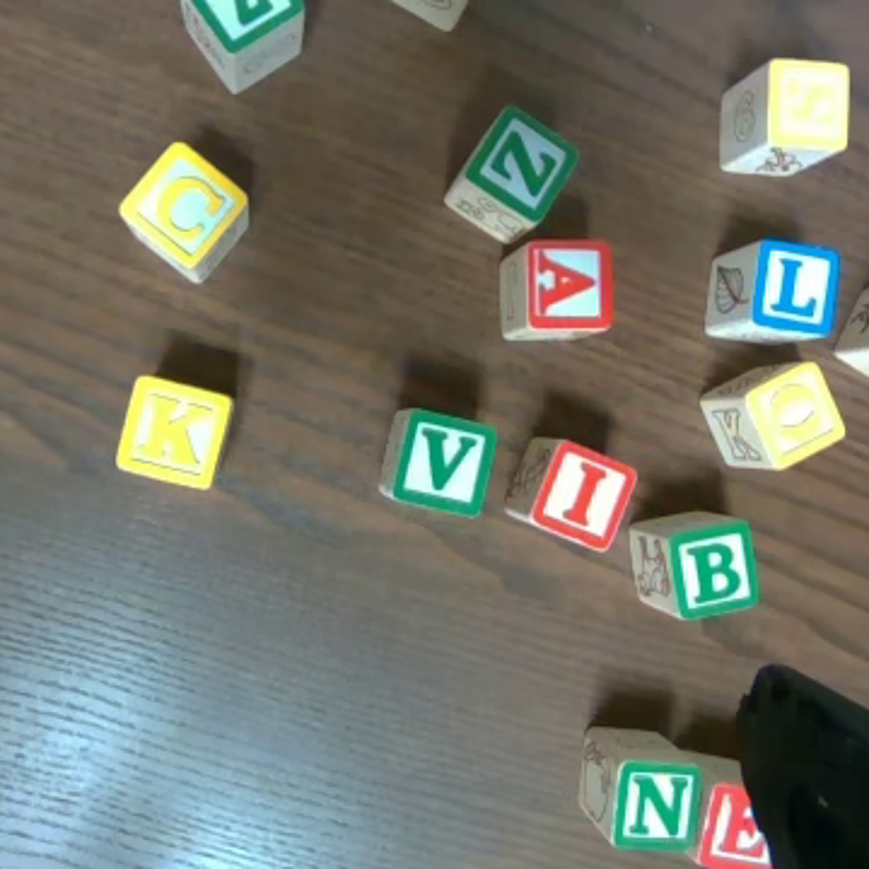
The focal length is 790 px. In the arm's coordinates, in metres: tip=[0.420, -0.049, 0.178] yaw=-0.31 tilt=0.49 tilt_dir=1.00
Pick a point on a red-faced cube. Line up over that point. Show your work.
Red-faced cube: at (556, 273)
Spot straight below the gripper: (279, 541)
Gap right in the image ≈ 0.088 m
Gap up in the image ≈ 0.091 m
Image right, in the arm's axes = (cos(yaw), sin(yaw)) = (cos(-0.31), sin(-0.31)) = (0.952, -0.305)
Image up, in the arm's axes = (-sin(yaw), cos(yaw)) = (0.305, 0.952)
Move = gap right * image right + gap up * image up = 0.088 * (0.952, -0.305) + 0.091 * (0.305, 0.952) = (0.112, 0.060) m
New position = tip + move = (0.420, -0.049) + (0.112, 0.060) = (0.532, 0.011) m
Distance to move = sqrt(0.112^2 + 0.060^2) = 0.127 m
Already lined up (within 0.02 m)? 0.127 >= 0.02, so no
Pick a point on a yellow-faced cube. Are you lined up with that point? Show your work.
Yellow-faced cube: at (187, 203)
Spot straight below the gripper: (279, 541)
Gap right in the image ≈ -0.031 m
Gap up in the image ≈ 0.109 m
Image right, in the arm's axes = (cos(yaw), sin(yaw)) = (cos(-0.31), sin(-0.31)) = (0.952, -0.305)
Image up, in the arm's axes = (-sin(yaw), cos(yaw)) = (0.305, 0.952)
Move = gap right * image right + gap up * image up = -0.031 * (0.952, -0.305) + 0.109 * (0.305, 0.952) = (0.004, 0.113) m
New position = tip + move = (0.420, -0.049) + (0.004, 0.113) = (0.424, 0.064) m
Distance to move = sqrt(0.004^2 + 0.113^2) = 0.113 m
Lined up (within 0.02 m)? 0.113 >= 0.02, so no
